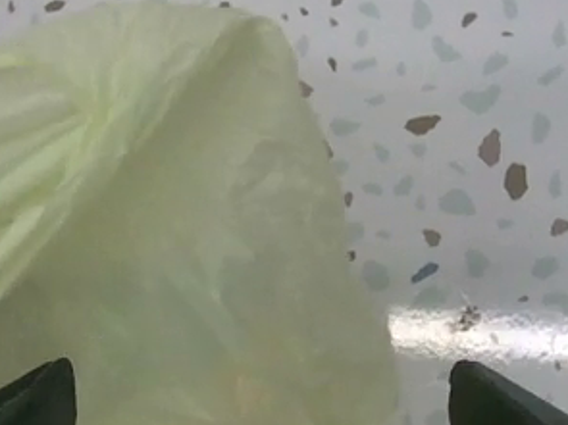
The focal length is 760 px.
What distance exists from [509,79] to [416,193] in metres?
0.082

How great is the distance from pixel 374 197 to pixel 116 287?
0.199m

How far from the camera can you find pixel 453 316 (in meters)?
0.404

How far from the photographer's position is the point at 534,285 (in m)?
0.401

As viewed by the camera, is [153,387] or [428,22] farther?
[428,22]

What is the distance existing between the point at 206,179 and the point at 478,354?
0.676ft

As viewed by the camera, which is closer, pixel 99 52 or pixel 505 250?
pixel 99 52

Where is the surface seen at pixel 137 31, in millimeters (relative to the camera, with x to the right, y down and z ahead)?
(-46, -56, 241)

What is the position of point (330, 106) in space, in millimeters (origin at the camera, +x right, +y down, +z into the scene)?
(26, -60, 449)

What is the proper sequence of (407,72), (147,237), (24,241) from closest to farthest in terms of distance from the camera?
1. (24,241)
2. (147,237)
3. (407,72)

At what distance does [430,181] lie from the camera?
426 millimetres

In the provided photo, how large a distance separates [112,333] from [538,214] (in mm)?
245

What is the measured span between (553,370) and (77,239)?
0.258 m

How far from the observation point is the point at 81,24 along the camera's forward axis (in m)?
0.242

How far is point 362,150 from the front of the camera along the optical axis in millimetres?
438

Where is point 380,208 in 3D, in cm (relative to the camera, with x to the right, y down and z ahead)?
(5.3, -0.1, 42.7)

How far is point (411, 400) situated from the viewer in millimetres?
396

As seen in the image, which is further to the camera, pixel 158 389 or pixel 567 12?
pixel 567 12

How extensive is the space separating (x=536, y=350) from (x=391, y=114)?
0.153 meters

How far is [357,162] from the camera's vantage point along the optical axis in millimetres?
437

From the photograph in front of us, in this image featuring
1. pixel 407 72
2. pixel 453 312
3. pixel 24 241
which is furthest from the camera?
pixel 407 72

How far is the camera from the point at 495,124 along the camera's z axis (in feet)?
1.404

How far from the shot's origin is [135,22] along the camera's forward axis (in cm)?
24.3
